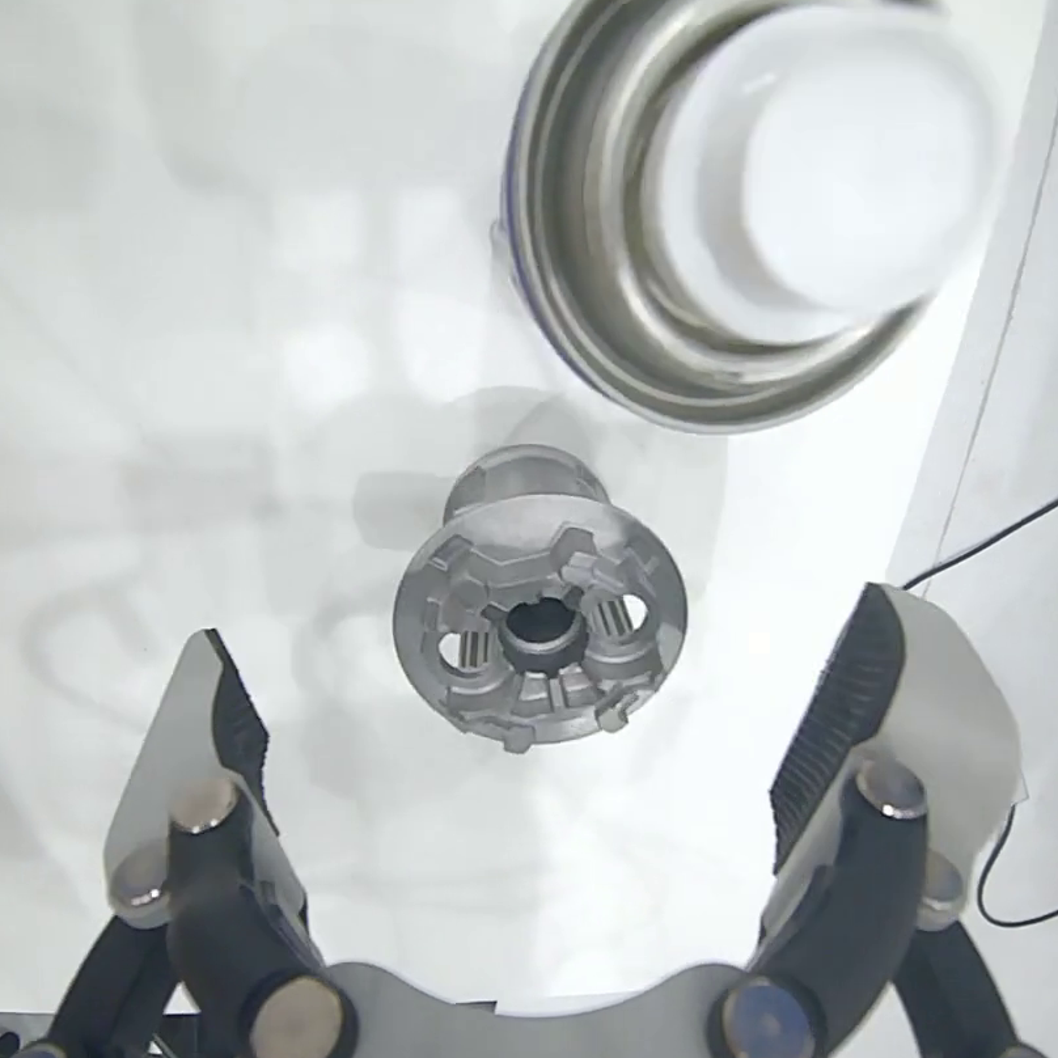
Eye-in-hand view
To grasp the short grey metal cylinder at <566, 663>, the gripper must open about 0.055m.
